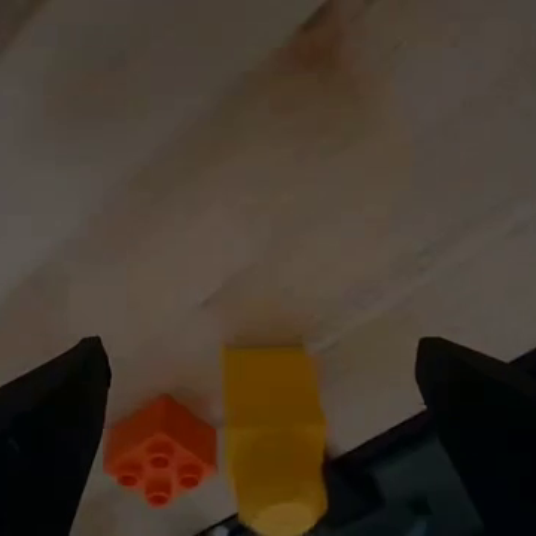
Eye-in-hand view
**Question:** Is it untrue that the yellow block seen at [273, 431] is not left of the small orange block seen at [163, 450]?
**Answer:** no

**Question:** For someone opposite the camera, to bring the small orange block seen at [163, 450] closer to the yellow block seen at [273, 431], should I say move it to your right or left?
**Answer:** left

